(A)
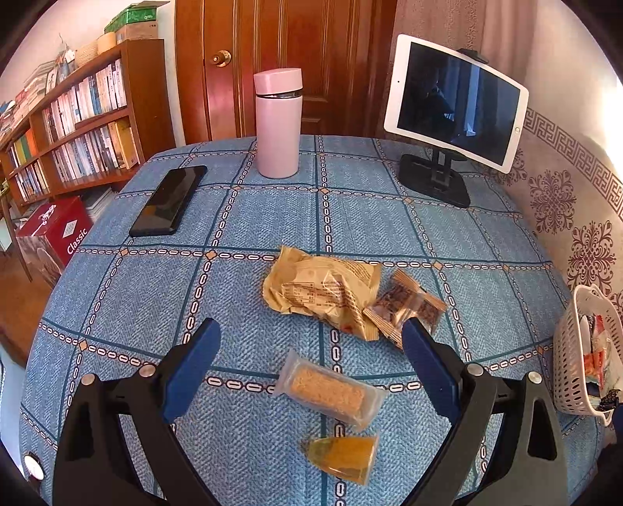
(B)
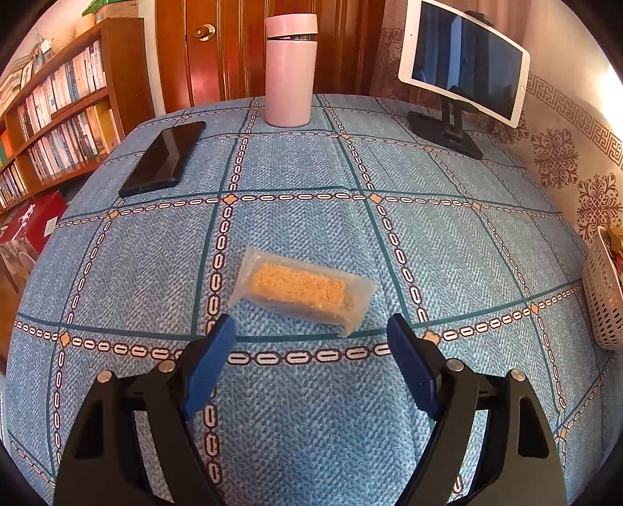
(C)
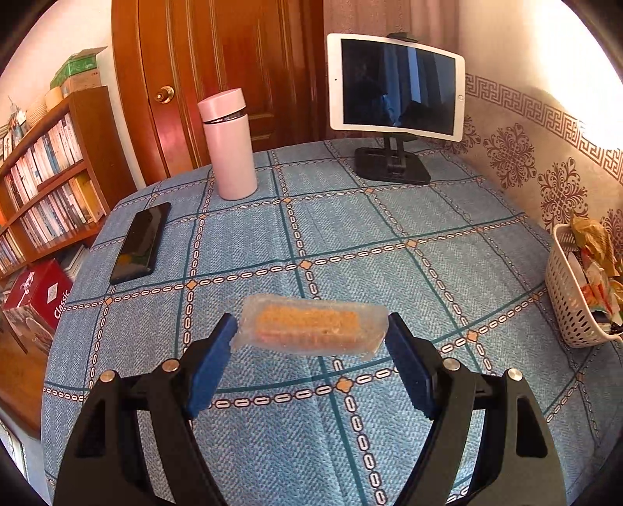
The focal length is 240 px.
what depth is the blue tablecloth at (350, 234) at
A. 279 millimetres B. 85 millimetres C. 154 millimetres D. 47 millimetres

A

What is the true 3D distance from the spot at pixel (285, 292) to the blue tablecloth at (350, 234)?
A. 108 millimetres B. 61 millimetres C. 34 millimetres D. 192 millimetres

A

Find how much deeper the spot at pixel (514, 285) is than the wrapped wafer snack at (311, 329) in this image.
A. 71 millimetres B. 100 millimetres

B

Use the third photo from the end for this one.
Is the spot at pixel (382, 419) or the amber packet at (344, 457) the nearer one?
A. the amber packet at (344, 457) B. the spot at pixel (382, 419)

A

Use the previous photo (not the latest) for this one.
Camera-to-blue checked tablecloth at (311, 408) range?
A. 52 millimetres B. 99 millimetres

B

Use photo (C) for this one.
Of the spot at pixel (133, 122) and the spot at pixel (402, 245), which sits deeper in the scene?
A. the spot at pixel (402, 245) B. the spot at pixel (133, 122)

B

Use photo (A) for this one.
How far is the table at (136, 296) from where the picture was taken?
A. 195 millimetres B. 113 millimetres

A

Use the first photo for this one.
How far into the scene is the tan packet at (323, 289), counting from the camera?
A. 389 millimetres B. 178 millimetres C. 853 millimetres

B

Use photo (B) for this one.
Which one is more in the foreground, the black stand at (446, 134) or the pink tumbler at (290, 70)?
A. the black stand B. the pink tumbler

B

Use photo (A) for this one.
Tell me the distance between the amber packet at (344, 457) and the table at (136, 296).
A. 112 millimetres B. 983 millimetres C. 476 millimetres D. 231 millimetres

D

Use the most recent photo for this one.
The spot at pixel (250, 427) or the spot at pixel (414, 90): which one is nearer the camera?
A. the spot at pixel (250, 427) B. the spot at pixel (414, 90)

A

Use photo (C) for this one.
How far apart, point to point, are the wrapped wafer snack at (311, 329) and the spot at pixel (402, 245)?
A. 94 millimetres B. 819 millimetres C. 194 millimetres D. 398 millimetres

C

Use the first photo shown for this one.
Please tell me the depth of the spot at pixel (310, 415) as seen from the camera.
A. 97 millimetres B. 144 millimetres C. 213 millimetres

B

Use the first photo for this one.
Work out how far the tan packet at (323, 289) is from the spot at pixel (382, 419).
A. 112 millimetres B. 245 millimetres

A

